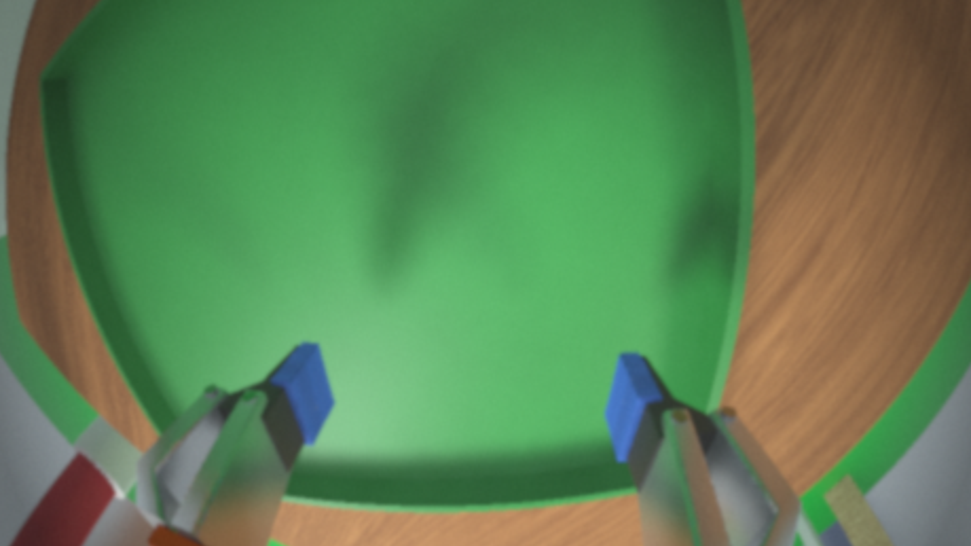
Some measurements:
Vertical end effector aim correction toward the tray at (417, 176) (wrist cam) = up
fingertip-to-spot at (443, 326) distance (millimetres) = 31
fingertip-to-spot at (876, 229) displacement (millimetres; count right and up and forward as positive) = [+205, +56, +35]
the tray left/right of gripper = left
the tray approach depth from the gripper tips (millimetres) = 29
